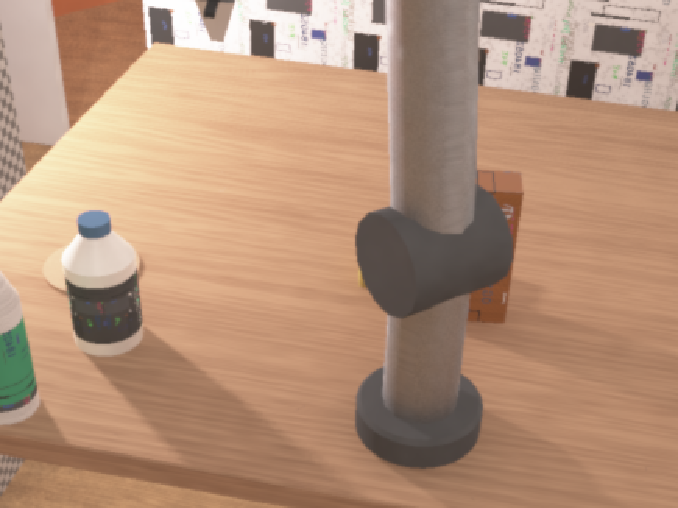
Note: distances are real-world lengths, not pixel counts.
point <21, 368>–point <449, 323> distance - 37.9 cm
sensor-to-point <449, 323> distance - 85.5 cm
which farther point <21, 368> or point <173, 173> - Point <173, 173>
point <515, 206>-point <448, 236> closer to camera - Point <448, 236>
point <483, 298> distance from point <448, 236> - 28.1 cm
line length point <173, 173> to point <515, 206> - 49.7 cm
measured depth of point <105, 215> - 98.9 cm
